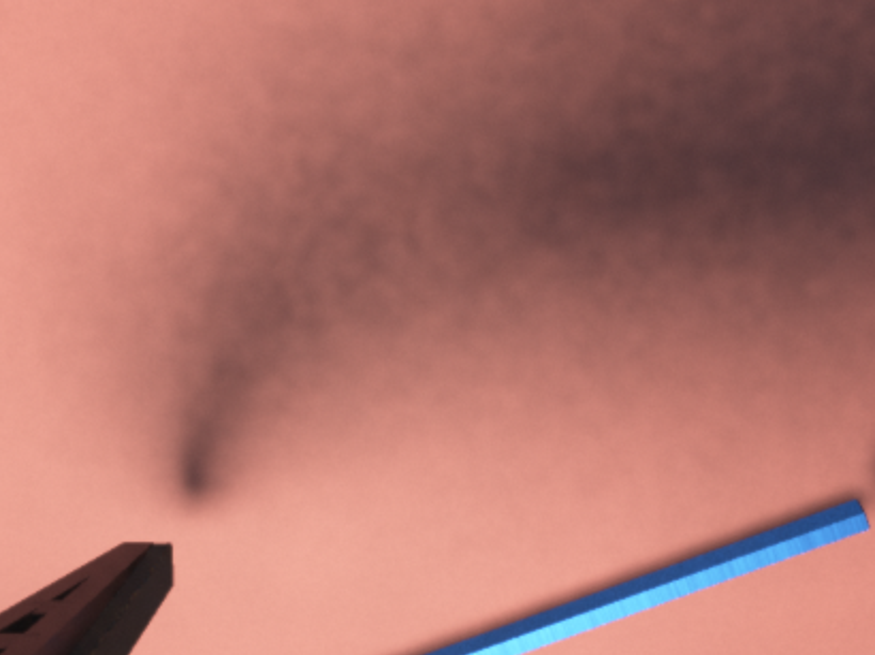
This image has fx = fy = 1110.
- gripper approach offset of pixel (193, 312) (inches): 0.6
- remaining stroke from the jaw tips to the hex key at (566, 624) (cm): 1.1
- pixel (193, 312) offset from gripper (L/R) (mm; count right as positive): -46
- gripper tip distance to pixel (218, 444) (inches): 1.9
